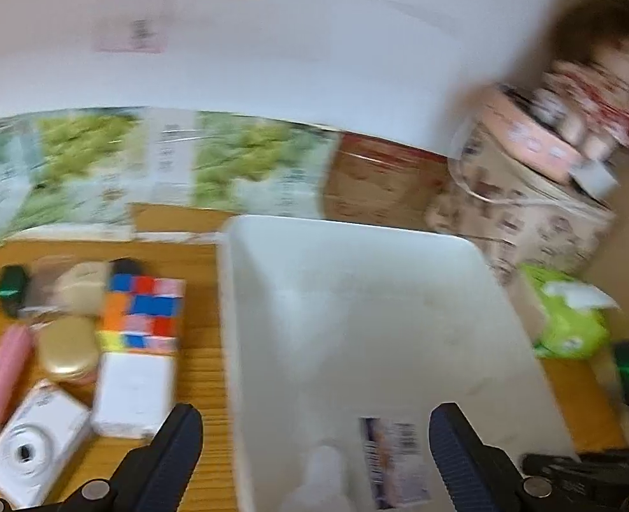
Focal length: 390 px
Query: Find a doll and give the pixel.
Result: (600,76)
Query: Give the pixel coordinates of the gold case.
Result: (65,349)
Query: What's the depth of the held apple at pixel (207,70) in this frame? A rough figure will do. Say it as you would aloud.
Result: can't see any held apple
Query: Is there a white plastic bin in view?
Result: yes
